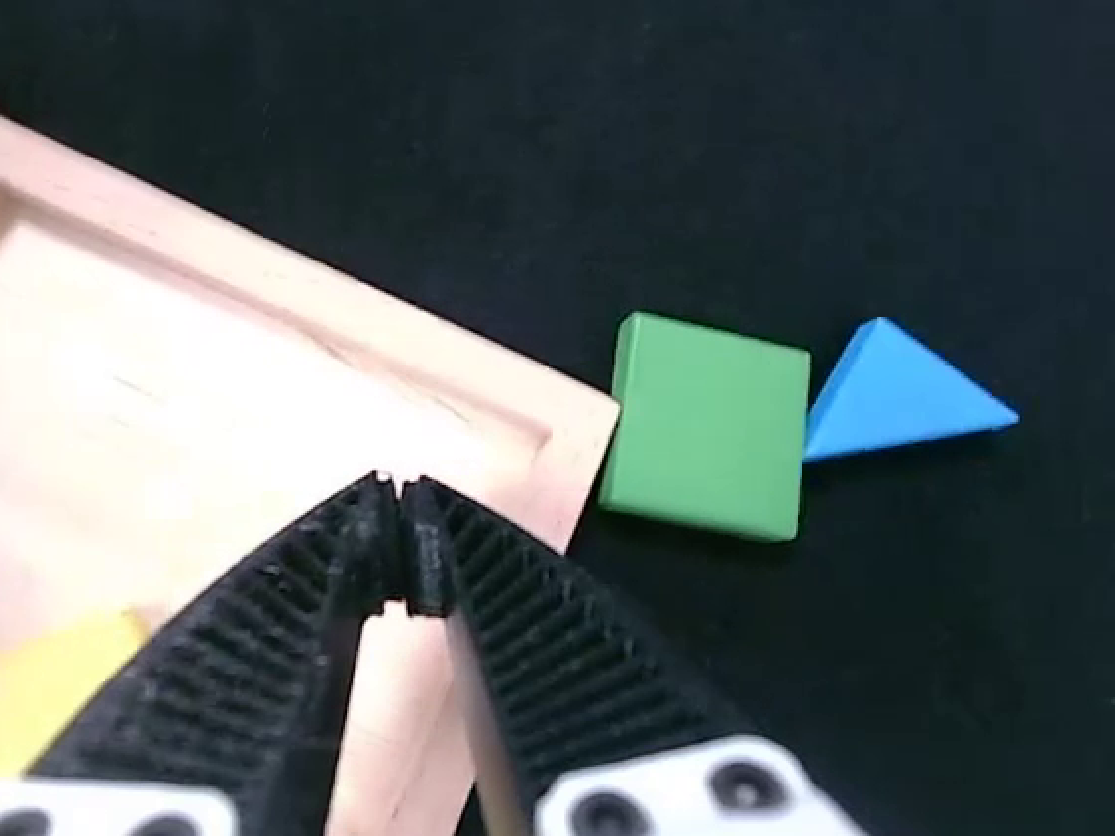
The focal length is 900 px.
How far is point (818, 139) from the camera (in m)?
0.191
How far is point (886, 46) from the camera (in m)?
0.200
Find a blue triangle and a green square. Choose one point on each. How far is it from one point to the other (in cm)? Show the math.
Blue triangle: at (890, 397), depth ≈ 17.1 cm
Green square: at (708, 424), depth ≈ 16.2 cm
Difference in the image plane ≈ 3.7 cm
Depth difference = 17.1 − 16.2 = 0.9 cm
Total distance = √(difference in the image plane² + depth difference²) = √(3.7² + 0.9²) = 3.8 cm
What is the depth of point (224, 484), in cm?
15.1
